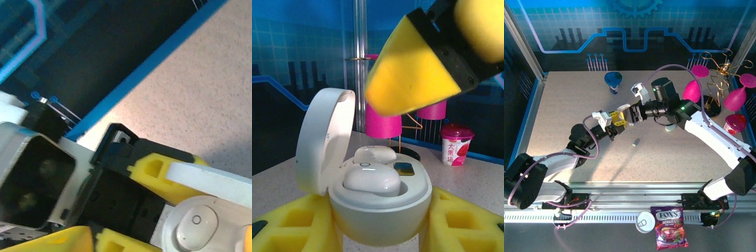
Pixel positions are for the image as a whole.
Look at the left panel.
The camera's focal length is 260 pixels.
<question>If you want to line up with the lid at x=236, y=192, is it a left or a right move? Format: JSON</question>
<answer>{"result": "right"}</answer>
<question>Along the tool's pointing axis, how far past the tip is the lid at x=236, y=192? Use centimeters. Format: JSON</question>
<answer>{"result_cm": 1.6}</answer>
